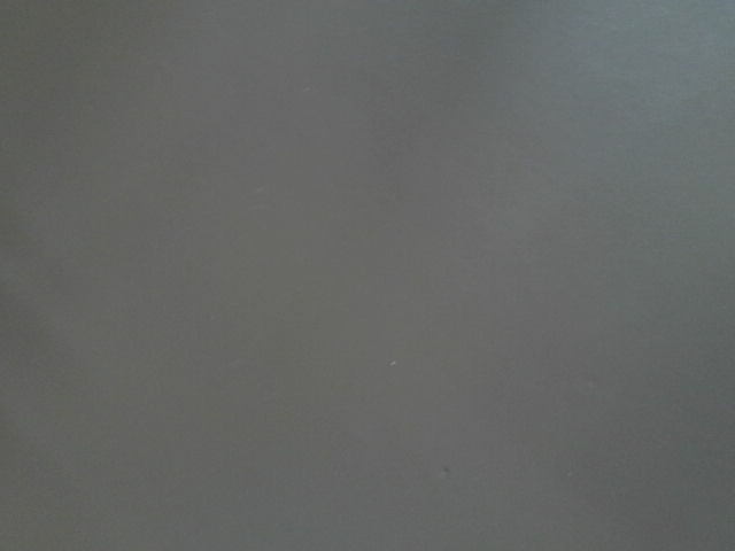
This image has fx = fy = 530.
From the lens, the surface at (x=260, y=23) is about 0.294 m away.
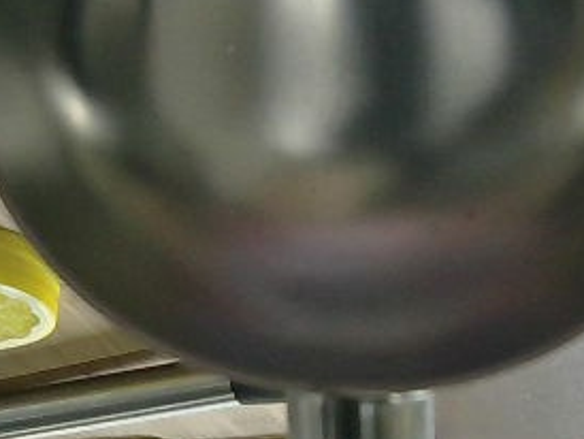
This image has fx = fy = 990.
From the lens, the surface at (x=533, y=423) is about 0.572 m away.
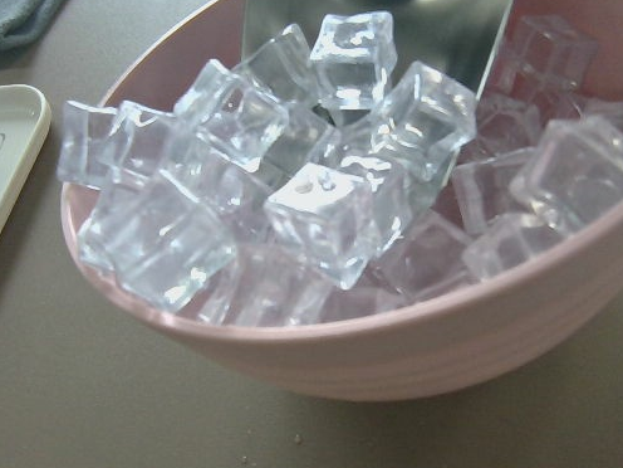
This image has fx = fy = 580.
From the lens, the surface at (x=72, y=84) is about 0.384 m away.
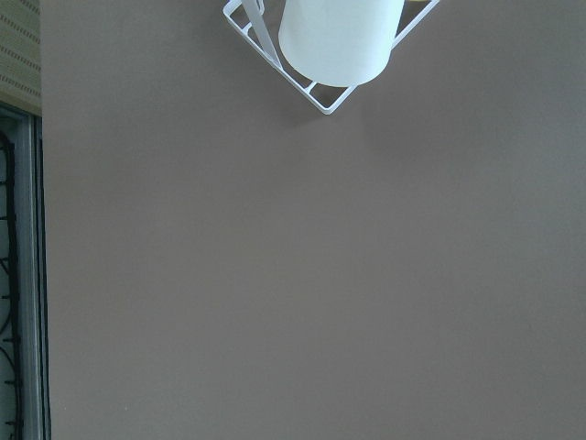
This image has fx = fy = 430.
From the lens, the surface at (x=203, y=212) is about 0.372 m away.
